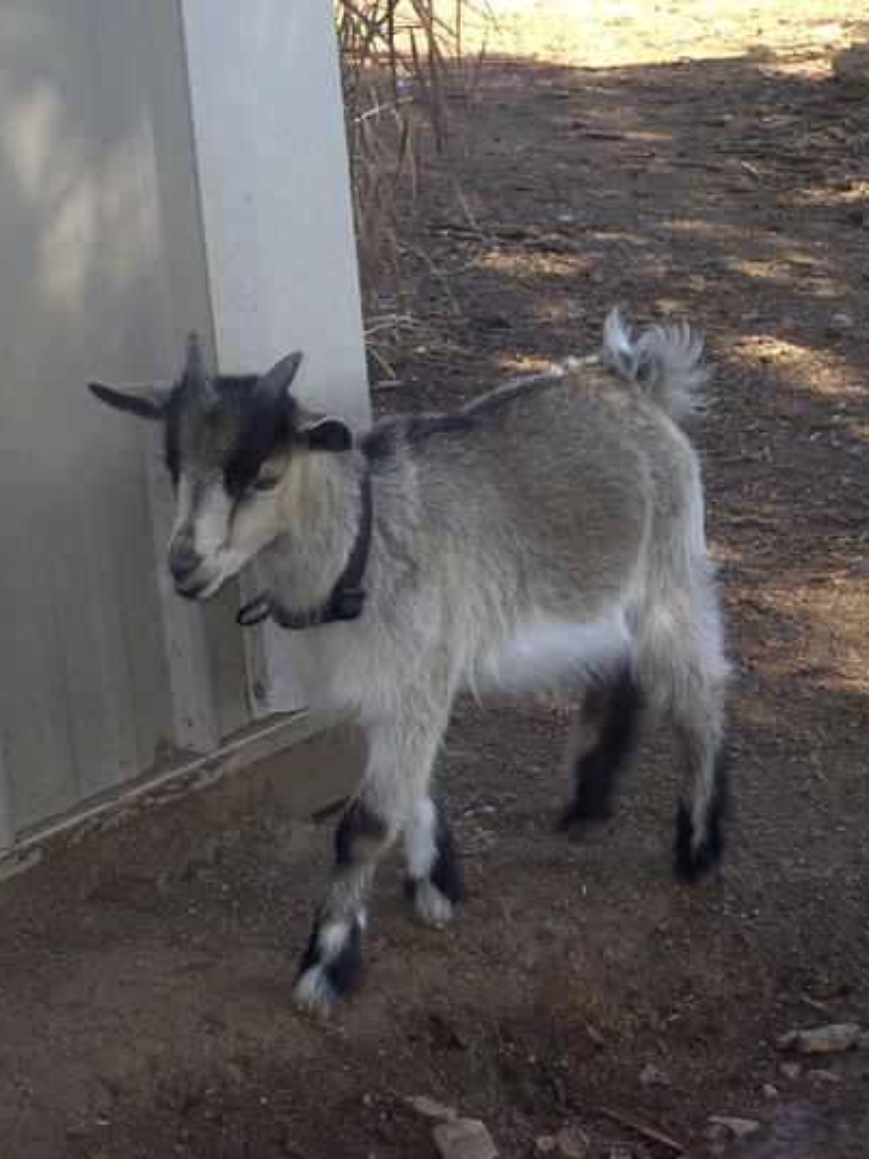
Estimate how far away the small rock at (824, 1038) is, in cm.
339.1
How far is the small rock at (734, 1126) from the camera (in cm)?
318.0
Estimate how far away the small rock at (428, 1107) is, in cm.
316.4
